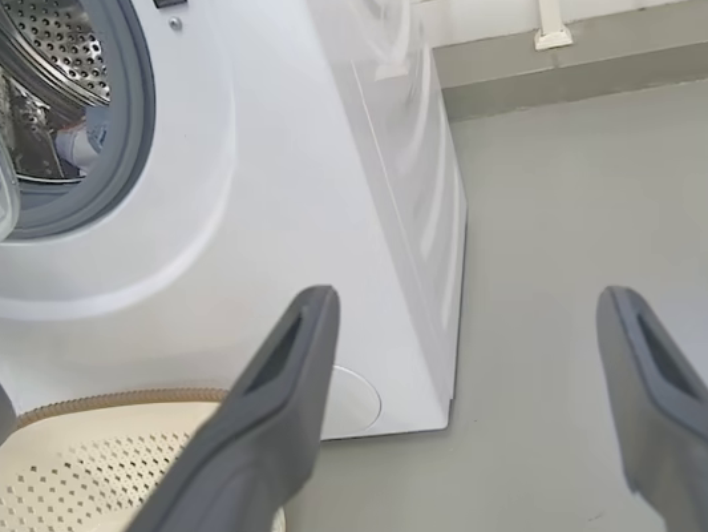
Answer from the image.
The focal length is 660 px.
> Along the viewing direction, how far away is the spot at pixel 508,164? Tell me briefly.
1.011m from the camera.
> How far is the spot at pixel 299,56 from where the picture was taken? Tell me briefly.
Estimated at 0.407m.
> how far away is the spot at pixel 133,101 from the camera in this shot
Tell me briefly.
0.470m from the camera.
